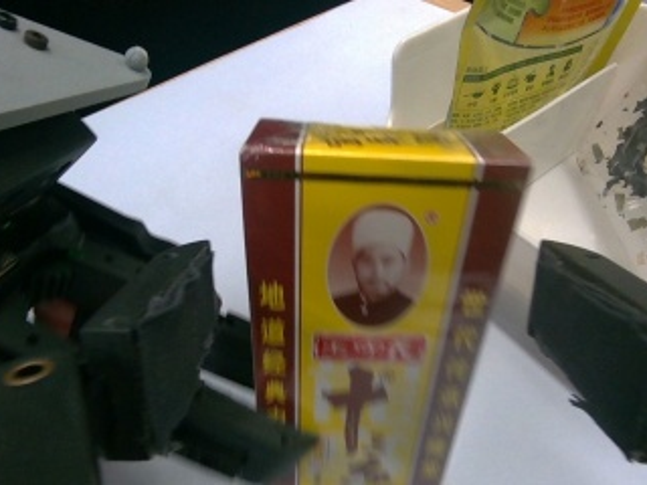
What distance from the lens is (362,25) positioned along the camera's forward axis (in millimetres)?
439

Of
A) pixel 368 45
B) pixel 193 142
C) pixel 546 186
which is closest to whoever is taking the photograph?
pixel 546 186

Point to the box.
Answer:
(373, 294)

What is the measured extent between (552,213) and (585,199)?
22mm

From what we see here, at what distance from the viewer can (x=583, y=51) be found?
21.3 centimetres

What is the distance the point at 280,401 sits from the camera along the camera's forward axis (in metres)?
0.125

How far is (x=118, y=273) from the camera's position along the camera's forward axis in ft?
0.455

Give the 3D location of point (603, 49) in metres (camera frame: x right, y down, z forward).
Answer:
(0.151, -0.104, 0.231)

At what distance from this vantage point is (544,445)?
183 mm

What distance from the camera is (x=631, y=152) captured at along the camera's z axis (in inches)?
8.88

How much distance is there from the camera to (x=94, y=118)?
14.66 inches

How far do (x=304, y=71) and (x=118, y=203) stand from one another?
196 millimetres

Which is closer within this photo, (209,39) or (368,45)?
(368,45)

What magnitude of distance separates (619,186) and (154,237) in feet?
0.763

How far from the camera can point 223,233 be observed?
0.277 m

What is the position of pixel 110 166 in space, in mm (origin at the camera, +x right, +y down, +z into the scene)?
(-158, -56, 330)

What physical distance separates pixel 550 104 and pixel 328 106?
0.177 m

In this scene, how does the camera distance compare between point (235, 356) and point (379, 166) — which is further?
point (235, 356)
